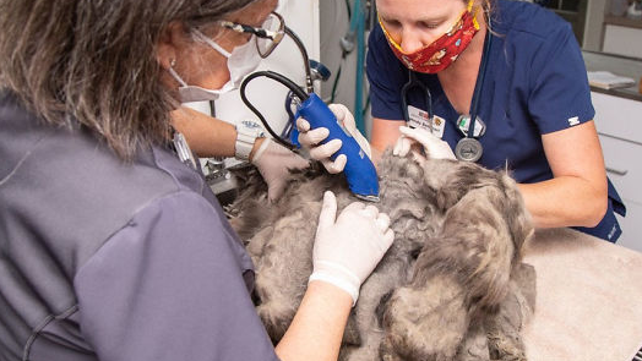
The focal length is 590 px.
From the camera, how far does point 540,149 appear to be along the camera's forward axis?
57.4 inches

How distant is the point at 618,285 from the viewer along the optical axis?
1202mm

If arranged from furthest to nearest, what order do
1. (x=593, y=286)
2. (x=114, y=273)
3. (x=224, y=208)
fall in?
(x=224, y=208)
(x=593, y=286)
(x=114, y=273)

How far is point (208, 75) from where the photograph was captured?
0.81m

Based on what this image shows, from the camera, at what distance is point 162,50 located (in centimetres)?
72

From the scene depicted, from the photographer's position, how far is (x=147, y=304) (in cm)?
64

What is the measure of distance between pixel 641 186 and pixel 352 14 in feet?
4.96

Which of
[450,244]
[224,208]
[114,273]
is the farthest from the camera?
[224,208]

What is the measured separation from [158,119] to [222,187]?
0.98 meters

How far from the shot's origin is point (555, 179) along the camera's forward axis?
128 centimetres

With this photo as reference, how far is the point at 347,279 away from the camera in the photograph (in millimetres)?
897

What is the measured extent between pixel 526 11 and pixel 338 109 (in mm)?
524

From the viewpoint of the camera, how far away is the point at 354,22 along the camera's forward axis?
2.84 meters

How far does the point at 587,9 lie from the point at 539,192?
3.07 m

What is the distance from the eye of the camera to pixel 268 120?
1.85 m

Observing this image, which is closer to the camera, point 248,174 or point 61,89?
point 61,89

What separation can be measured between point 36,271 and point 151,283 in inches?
6.0

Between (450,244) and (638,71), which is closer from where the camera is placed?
(450,244)

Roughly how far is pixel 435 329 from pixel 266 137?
0.73 metres

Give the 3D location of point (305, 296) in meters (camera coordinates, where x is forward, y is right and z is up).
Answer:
(0.88, -0.02, -0.17)

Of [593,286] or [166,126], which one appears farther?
[593,286]

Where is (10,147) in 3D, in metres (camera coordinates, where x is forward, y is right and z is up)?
(0.70, -0.37, 0.04)

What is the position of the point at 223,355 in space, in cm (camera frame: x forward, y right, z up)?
(68, -11, -20)
